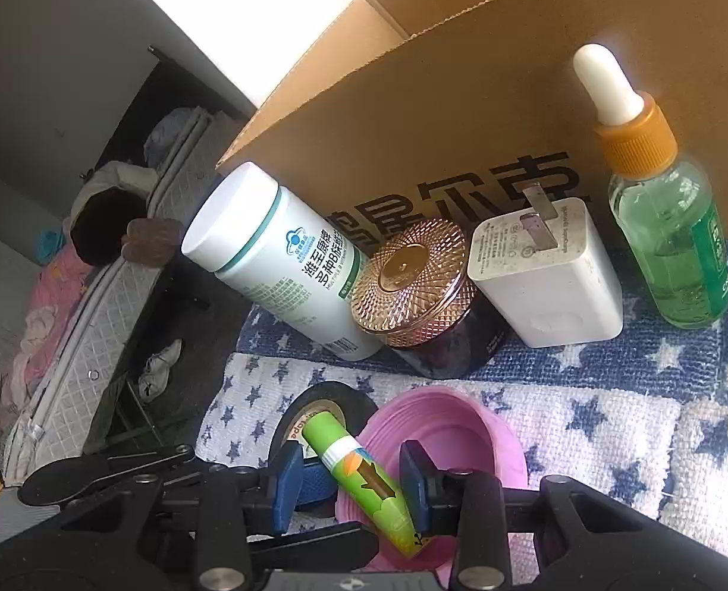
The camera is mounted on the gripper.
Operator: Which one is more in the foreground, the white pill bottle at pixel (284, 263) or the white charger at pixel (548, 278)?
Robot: The white charger.
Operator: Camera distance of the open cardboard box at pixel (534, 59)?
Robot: ~10.7 cm.
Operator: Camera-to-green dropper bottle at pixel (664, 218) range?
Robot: ~10.1 cm.
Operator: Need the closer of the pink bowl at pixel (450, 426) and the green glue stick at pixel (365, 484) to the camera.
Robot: The green glue stick.
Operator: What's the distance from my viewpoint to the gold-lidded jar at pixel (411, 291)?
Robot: ~17.4 cm.
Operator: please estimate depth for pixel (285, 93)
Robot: ~25.3 cm.
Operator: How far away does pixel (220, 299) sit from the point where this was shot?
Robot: ~188.7 cm.
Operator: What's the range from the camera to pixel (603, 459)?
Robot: ~12.2 cm.
